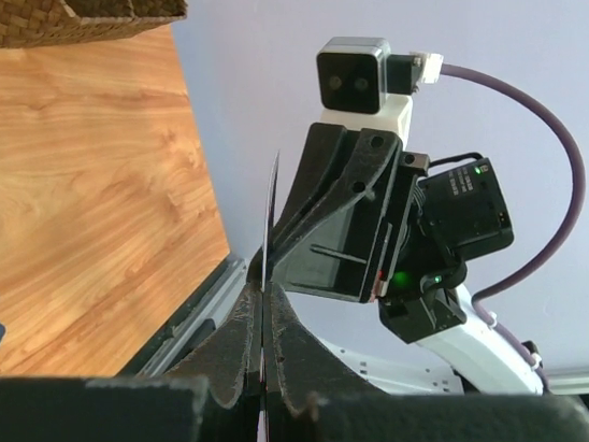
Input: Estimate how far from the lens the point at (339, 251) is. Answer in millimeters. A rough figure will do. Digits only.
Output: 262
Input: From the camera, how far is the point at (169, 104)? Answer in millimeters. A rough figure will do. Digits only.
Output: 643
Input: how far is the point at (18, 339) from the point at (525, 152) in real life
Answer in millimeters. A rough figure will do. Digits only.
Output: 690
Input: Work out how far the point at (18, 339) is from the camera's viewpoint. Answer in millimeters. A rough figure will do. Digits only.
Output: 320
